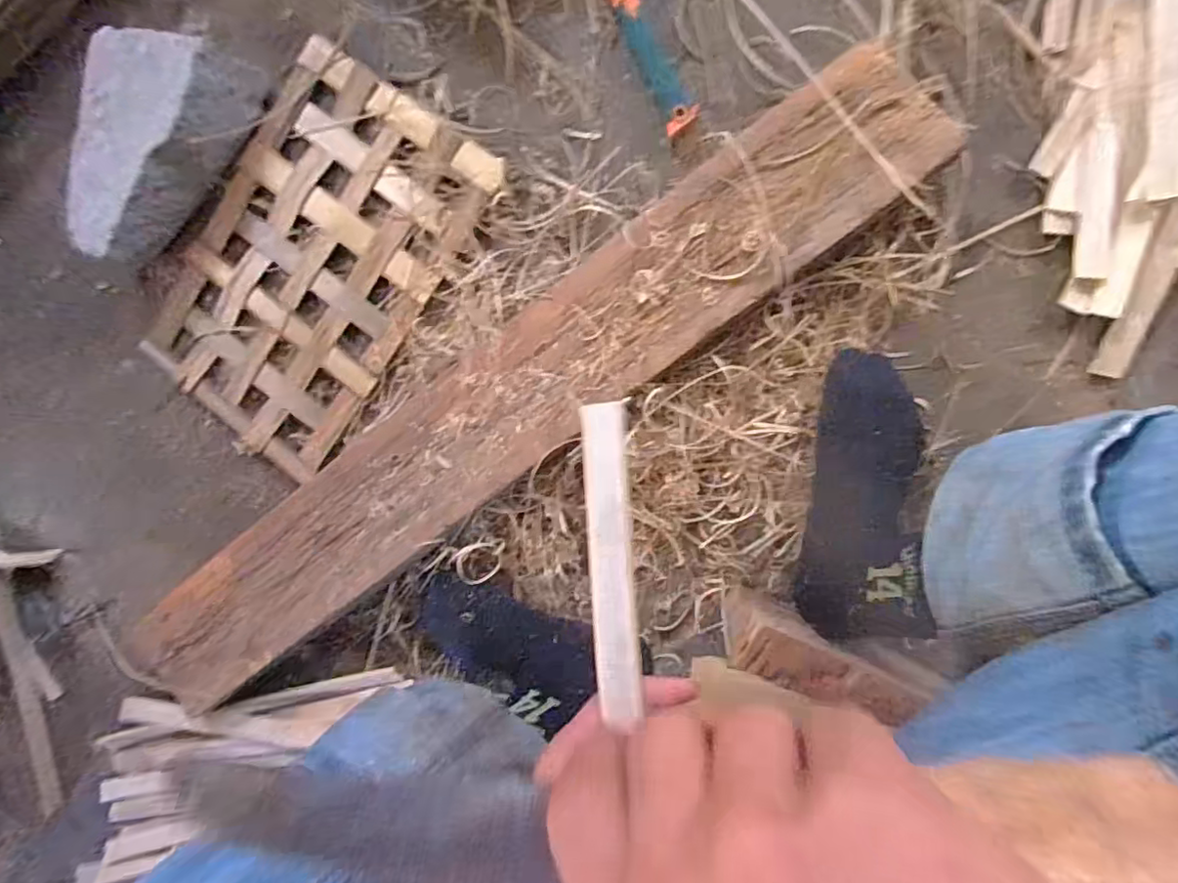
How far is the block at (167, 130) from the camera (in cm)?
57.6
